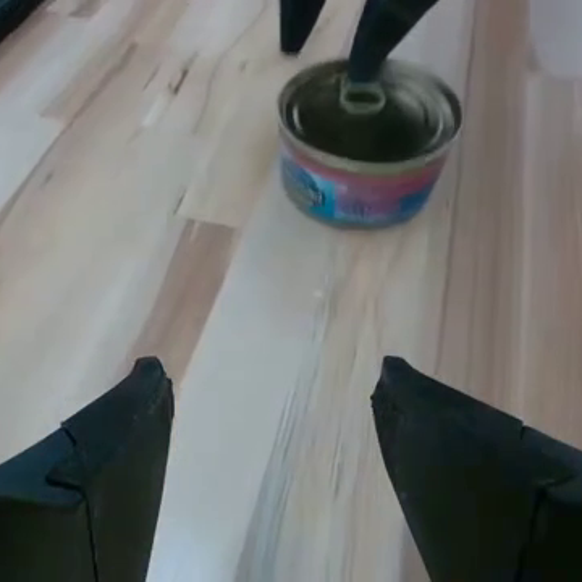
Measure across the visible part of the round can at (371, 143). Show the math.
Physical span ≈ 7.7 cm
Edge pixels: (282, 143), (451, 143)
Span in the image = 451 - 282 = 169 px
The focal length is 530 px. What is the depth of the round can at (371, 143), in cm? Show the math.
Distance from the camera = focal length * physical span / span in the image = 530 * 7.7 / 169 = 24.1 cm
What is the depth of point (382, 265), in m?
0.248
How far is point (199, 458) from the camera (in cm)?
20.0
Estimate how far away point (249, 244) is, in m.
0.260
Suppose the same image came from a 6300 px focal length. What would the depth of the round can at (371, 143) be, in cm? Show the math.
Distance from the camera = focal length * physical span / span in the image = 6300 * 7.7 / 169 = 287.0 cm
